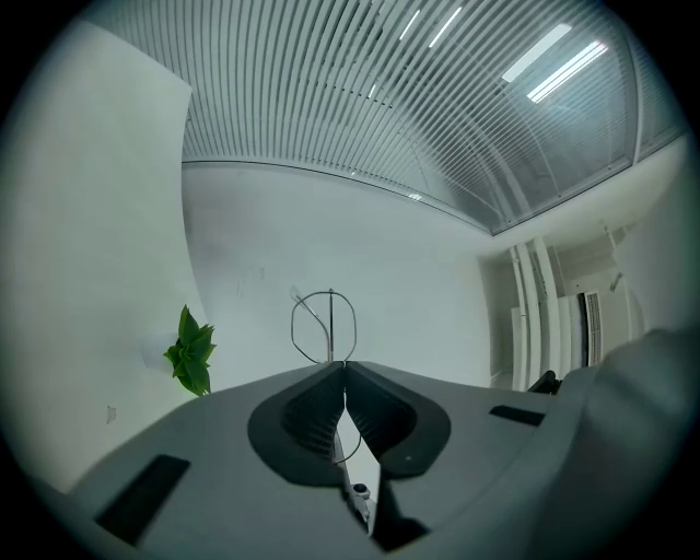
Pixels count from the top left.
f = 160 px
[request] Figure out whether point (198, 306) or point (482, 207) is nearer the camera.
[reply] Point (198, 306) is closer to the camera.
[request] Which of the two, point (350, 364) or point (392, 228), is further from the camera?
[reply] Point (392, 228), by depth.
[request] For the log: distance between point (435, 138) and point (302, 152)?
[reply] ~0.408 metres
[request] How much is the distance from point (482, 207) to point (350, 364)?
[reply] Around 0.949 metres.
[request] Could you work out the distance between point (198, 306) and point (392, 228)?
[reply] It comes to 0.909 metres.
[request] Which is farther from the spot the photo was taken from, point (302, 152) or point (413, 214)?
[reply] Farther: point (413, 214)
